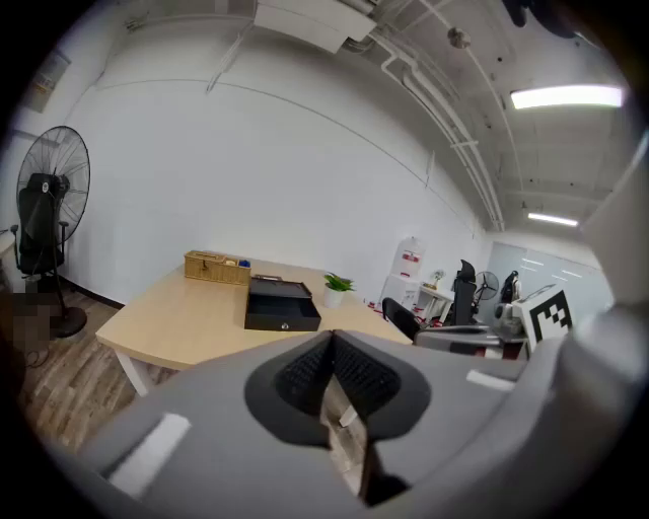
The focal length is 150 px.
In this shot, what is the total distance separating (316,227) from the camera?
129.6 centimetres

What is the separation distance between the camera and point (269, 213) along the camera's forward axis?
3.655 ft

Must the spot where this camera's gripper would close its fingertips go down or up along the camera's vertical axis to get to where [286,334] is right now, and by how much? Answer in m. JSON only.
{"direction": "down", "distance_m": 0.174}

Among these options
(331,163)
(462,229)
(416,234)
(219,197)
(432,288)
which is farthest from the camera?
(462,229)

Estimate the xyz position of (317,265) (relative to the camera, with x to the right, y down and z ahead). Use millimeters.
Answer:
(-76, 57, 1388)

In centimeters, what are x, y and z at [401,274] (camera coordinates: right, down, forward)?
(88.3, 18.2, 169.5)

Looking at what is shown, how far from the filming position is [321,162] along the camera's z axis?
1165mm

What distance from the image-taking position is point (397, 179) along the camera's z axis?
4.968 ft

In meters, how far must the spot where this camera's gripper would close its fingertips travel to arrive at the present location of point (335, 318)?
0.530

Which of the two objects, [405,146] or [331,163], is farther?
[405,146]

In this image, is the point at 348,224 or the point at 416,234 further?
the point at 416,234

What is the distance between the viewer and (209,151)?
81.4cm

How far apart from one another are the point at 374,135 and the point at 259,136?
1119 mm

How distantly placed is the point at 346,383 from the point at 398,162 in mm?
1977

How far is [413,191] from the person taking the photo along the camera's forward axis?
5.425ft

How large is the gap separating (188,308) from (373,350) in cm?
55.1

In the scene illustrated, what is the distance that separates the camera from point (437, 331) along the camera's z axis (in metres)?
0.163

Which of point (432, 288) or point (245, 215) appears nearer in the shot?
point (245, 215)

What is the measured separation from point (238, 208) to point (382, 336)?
3.938ft

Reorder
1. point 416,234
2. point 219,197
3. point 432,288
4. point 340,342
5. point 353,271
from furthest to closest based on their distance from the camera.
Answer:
point 432,288 → point 416,234 → point 353,271 → point 219,197 → point 340,342

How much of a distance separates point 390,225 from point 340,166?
2.779 feet

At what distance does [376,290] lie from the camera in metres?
1.786

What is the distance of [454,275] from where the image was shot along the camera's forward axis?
275.3 cm

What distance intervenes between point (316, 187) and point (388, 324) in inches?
44.36

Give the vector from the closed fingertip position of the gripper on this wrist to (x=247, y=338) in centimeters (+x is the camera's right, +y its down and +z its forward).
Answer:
(-21.9, 16.0, 24.9)

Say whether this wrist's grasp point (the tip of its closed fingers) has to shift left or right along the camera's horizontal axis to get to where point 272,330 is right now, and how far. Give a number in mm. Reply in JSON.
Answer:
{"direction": "left", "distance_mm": 170}

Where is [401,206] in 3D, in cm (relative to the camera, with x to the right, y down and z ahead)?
(87.0, -61.3, 162.5)
